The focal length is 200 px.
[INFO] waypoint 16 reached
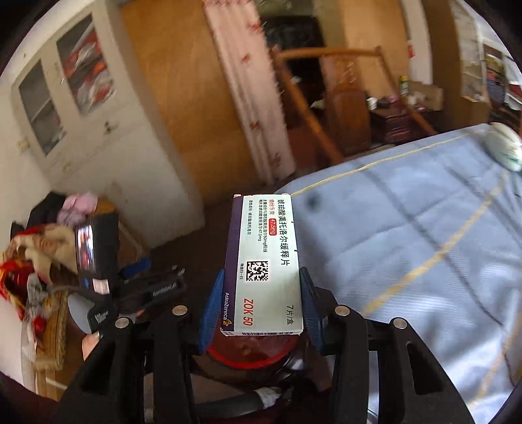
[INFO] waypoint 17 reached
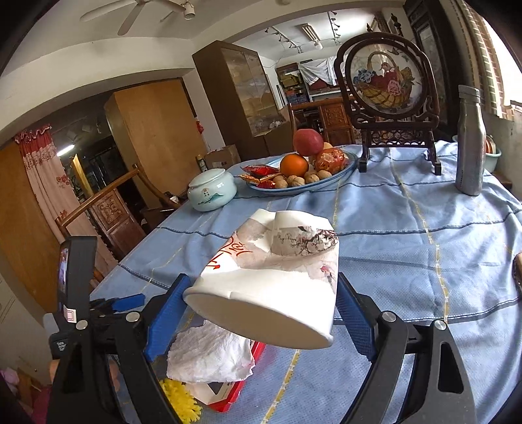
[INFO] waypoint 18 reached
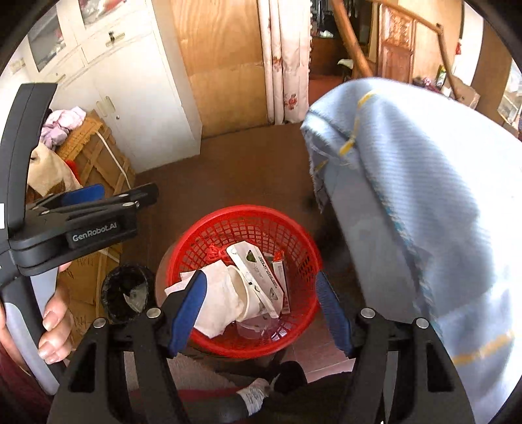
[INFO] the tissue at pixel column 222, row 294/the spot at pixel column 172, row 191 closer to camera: The tissue at pixel column 222, row 294.
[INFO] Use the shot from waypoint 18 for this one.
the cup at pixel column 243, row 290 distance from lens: 26.3 cm.
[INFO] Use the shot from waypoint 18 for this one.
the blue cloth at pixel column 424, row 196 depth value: 7.4 cm.
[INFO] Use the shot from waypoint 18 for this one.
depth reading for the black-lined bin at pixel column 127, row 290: 63.6 cm.
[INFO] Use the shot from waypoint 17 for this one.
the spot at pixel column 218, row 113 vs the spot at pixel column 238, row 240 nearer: The spot at pixel column 238, row 240.
